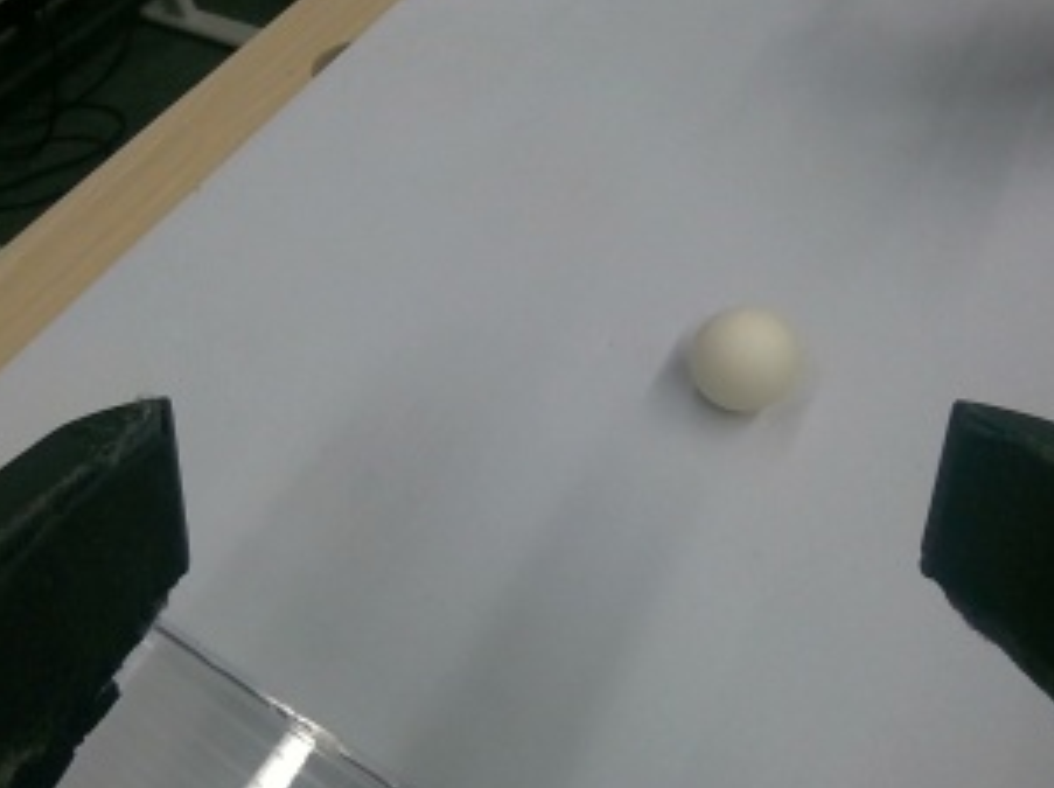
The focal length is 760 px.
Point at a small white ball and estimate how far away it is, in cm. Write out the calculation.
Location: (747, 355)
Edge pixels: (691, 360), (796, 360)
Span in pixels = 796 - 691 = 105 px
True span ≈ 3.8 cm
Distance = focal length * true span / span in pixels = 760 * 3.8 / 105 = 27.5 cm
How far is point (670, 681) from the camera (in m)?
0.25
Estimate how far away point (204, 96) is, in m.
0.51
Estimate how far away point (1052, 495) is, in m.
0.07
